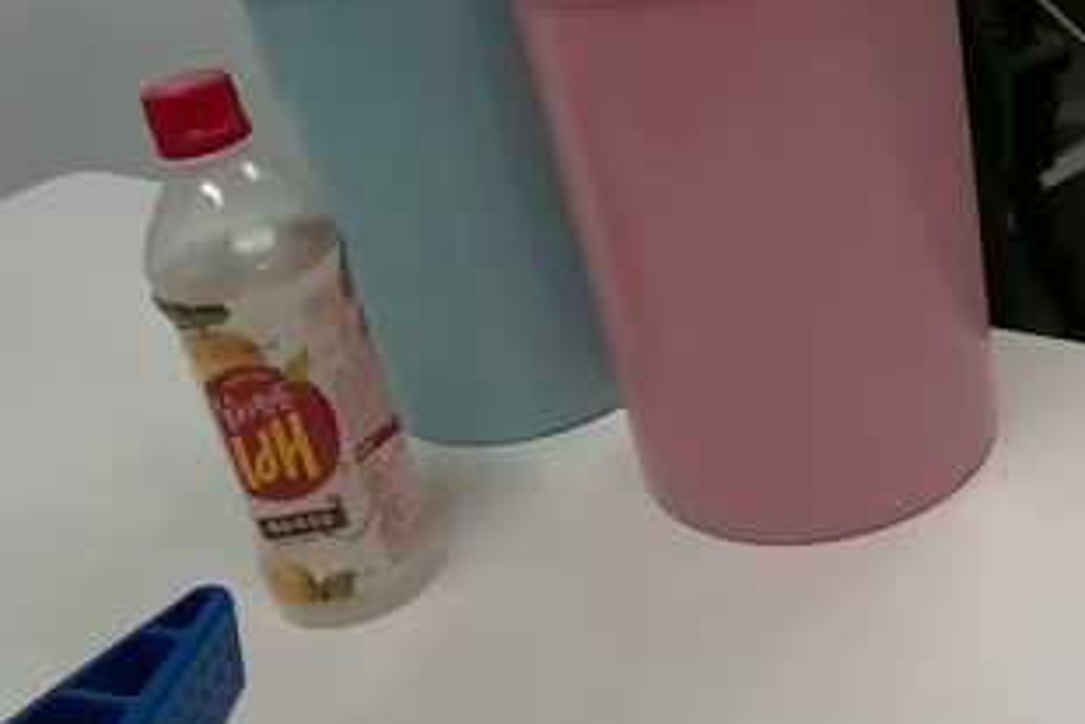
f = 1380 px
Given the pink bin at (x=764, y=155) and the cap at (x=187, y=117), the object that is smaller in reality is the cap.
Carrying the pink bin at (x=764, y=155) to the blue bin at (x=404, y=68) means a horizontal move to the left in the frame.
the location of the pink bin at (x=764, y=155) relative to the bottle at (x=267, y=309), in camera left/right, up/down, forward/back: 7 inches right, 2 inches up and 1 inch back
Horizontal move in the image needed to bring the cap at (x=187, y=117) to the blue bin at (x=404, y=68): right.
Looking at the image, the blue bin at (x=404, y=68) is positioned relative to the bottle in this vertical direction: up.
